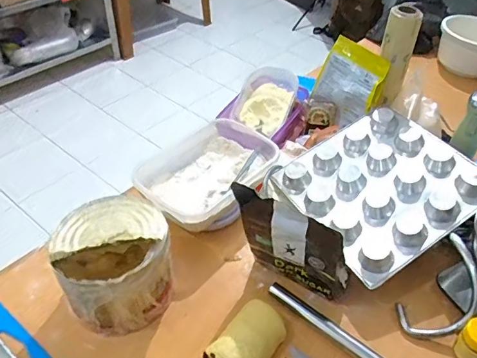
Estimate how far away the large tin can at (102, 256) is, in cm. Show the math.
Opposite edges: (109, 196), (109, 335)
Real size ~ 20.5 cm
Apparent size = 335 - 196 = 139 px
Focal length ~ 430 px
Distance from the camera = focal length * real size / apparent size = 430 * 20.5 / 139 = 63.4 cm
